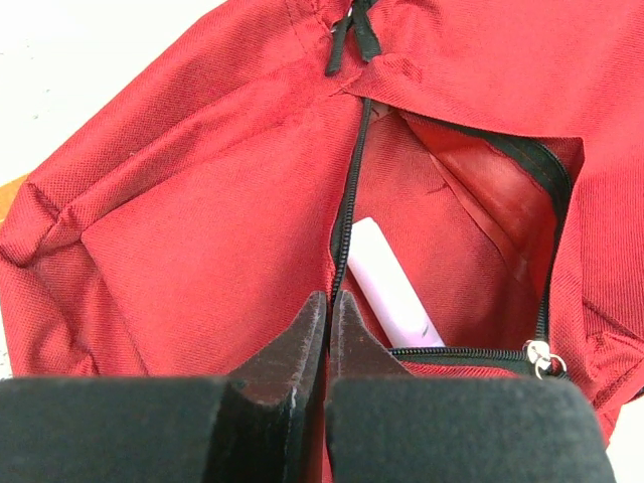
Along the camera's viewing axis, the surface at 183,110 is 0.231 meters out.
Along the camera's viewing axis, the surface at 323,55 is 0.250 meters out.
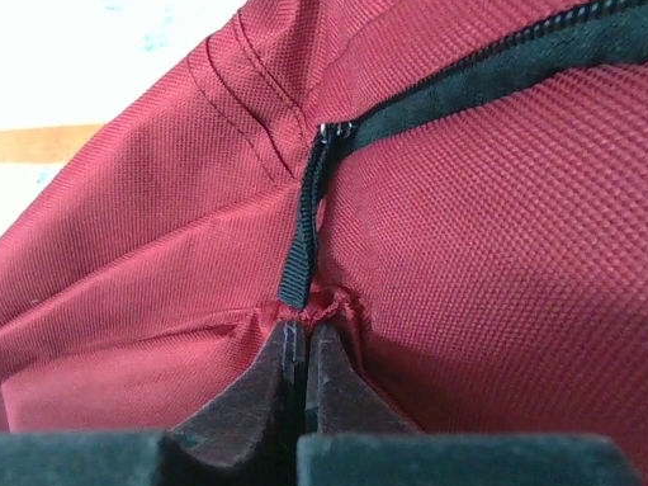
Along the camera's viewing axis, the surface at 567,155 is 0.097 meters out.
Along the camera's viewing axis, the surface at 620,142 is 0.091 meters out.
